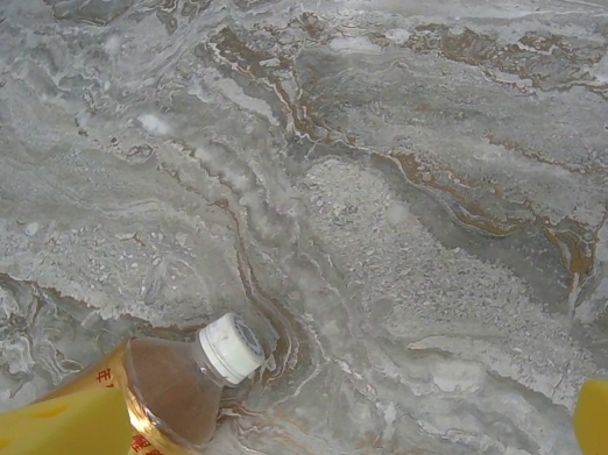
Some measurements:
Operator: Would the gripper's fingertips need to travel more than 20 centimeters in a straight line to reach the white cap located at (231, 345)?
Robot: No.
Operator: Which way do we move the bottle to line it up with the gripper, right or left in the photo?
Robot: Right.
